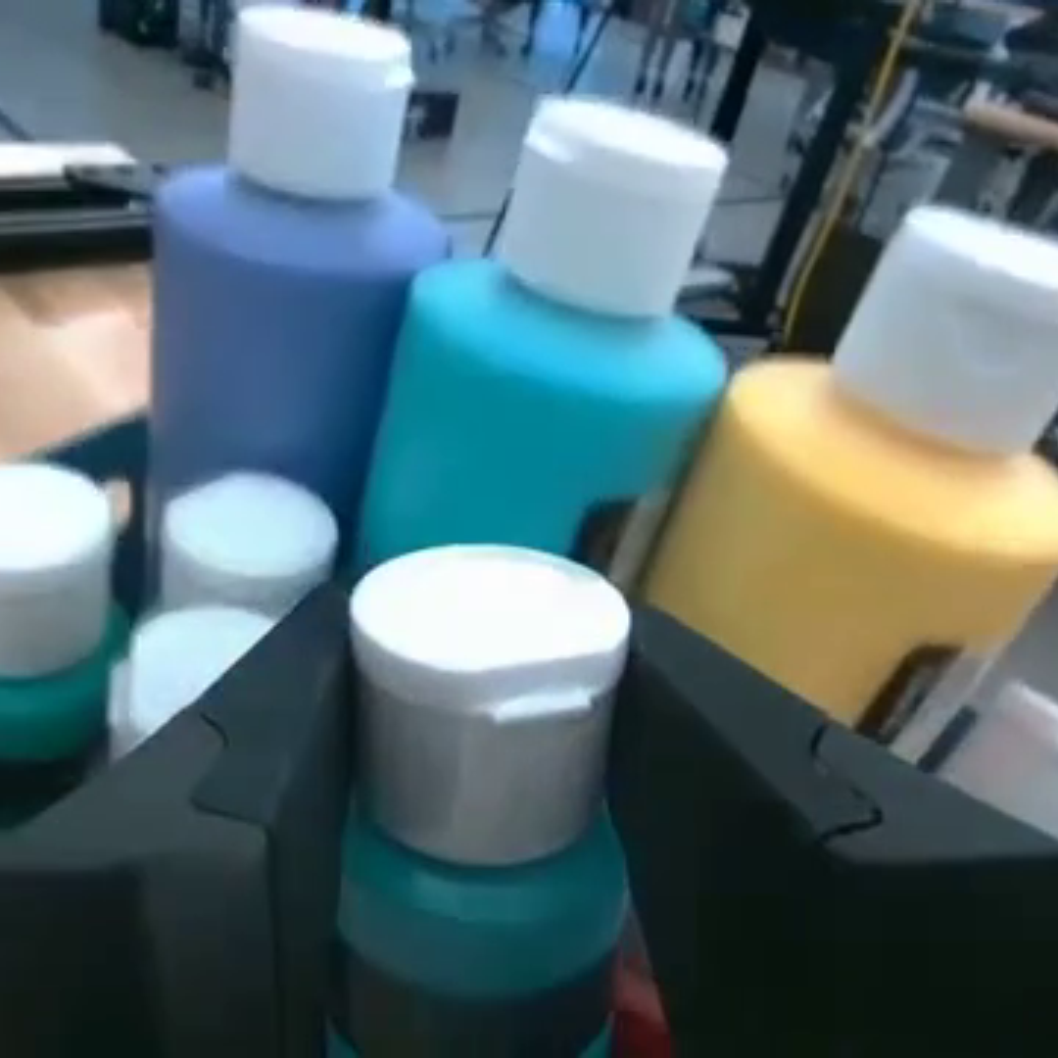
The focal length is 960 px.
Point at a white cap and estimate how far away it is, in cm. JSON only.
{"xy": [618, 171], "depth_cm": 12.5}
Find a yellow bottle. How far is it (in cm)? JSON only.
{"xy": [877, 530], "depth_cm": 11.6}
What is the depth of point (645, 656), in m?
0.089
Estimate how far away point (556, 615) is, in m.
0.093
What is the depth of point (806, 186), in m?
2.457
